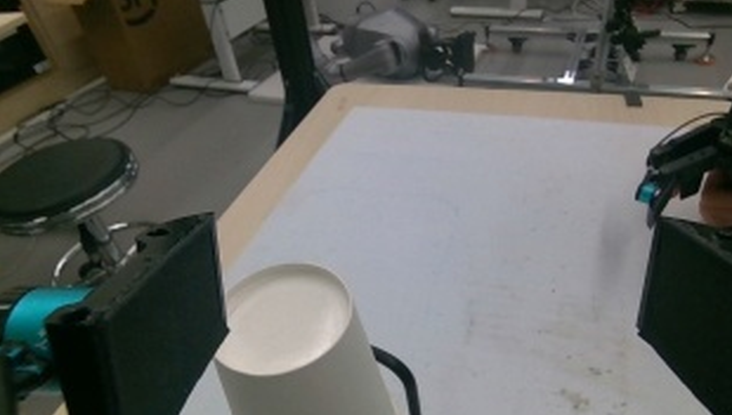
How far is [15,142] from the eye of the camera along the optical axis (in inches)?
89.31

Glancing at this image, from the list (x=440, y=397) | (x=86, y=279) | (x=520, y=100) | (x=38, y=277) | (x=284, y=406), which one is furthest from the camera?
(x=38, y=277)

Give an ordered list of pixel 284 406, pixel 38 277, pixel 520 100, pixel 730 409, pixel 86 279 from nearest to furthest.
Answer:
pixel 730 409 → pixel 284 406 → pixel 520 100 → pixel 86 279 → pixel 38 277

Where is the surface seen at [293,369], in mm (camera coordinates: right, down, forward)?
(-24, 55, 171)

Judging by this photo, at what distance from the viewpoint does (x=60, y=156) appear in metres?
1.205

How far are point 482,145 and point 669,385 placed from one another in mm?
359

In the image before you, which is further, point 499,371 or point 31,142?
point 31,142

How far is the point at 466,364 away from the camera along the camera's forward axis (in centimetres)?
38.9

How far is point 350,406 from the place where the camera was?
0.191 metres

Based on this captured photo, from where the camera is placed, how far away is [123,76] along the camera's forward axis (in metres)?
2.518

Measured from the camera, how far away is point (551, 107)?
0.707 metres

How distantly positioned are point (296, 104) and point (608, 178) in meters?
1.180

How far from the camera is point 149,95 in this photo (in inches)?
97.51

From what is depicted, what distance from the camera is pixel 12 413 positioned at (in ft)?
0.180

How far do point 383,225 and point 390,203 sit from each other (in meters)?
0.037

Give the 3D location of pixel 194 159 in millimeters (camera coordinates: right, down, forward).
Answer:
(-638, -178, 1950)

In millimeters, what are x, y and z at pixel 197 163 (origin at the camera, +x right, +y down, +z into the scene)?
(-621, -158, 1926)

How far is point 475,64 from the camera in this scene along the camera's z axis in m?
2.278

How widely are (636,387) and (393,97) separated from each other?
0.544 meters

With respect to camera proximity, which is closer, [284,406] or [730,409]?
[730,409]

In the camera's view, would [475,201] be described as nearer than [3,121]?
Yes

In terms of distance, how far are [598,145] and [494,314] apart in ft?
0.988

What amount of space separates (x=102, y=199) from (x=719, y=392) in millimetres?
1187
